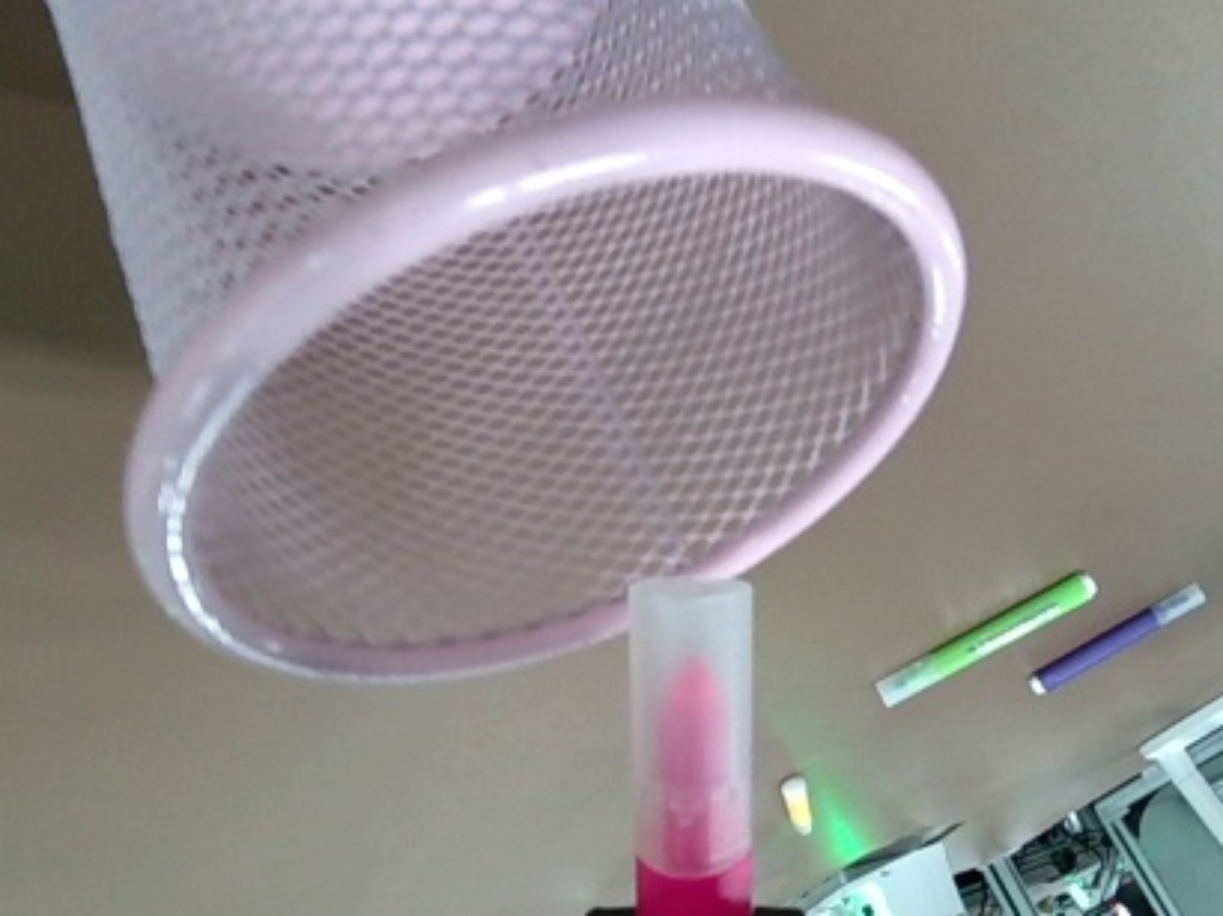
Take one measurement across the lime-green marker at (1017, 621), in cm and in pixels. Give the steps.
Actual size ≈ 13.0 cm
Edge pixels: (880, 694), (1093, 581)
Apparent size = sqrt((1093 - 880)^2 + (694 - 581)^2) = 241 px
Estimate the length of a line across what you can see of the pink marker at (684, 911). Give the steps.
Actual size ≈ 1.4 cm
Edge pixels: (639, 911), (750, 911)
Apparent size = 750 - 639 = 111 px
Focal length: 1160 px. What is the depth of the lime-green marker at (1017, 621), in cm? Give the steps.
Depth = focal length * actual size / apparent size = 1160 * 13.0 / 241 = 62.6 cm
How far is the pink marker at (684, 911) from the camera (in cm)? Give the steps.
Depth = focal length * actual size / apparent size = 1160 * 1.4 / 111 = 14.6 cm
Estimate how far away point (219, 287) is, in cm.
10.1
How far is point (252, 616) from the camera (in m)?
0.124
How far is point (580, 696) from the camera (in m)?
0.455
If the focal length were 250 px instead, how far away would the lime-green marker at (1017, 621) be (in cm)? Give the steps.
Depth = focal length * actual size / apparent size = 250 * 13.0 / 241 = 13.5 cm
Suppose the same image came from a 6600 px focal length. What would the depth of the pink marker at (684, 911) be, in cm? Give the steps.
Depth = focal length * actual size / apparent size = 6600 * 1.4 / 111 = 83.2 cm
